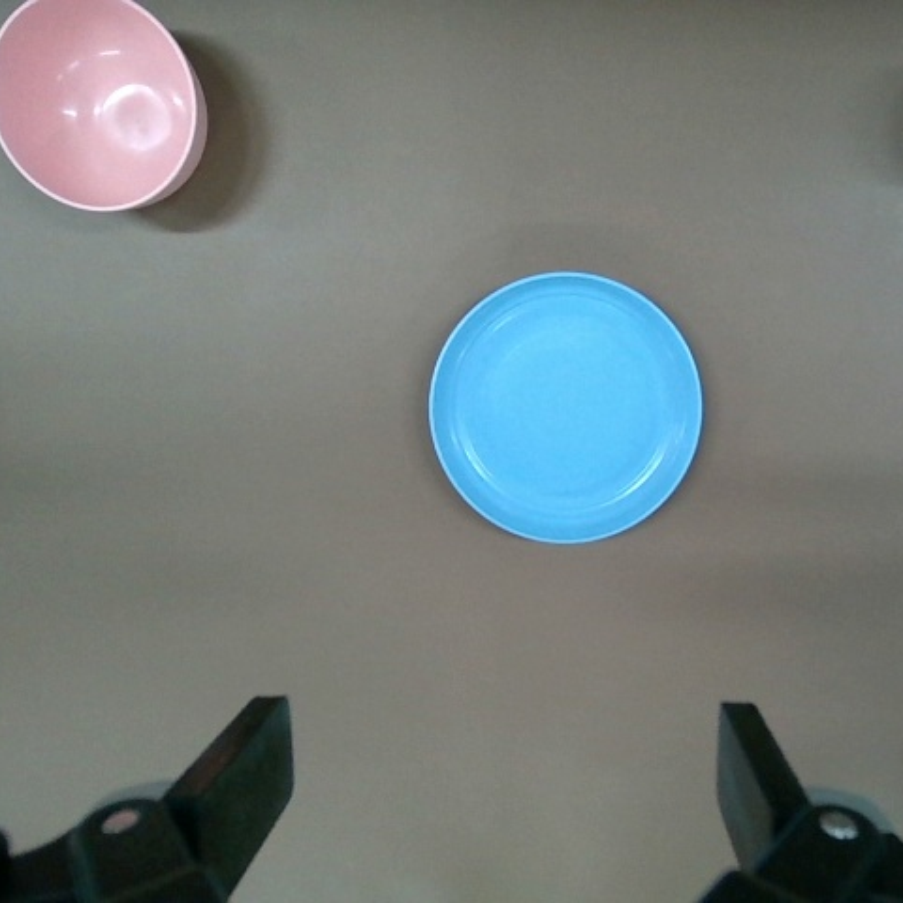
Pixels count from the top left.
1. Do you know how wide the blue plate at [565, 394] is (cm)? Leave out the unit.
19.9
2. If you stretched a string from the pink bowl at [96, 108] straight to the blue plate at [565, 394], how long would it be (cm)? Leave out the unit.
38.5
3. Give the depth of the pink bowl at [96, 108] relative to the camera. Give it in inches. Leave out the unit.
19.8
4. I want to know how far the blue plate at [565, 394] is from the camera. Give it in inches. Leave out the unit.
21.5
